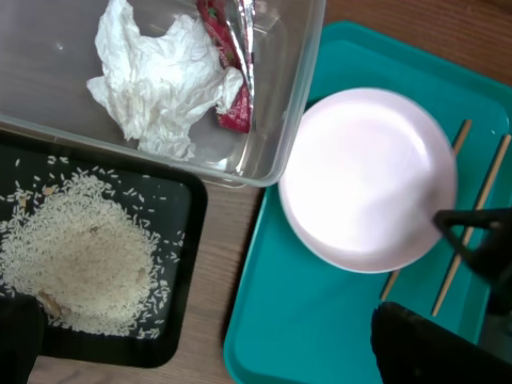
Find: distance between gripper tips and the tissue located at <163, 83>. Give it in millimetres. Roughly is fine. Just the number.
273
What is the fingertip distance to the large teal tray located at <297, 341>, in millimetres? Roughly is fine. Just the number.
334
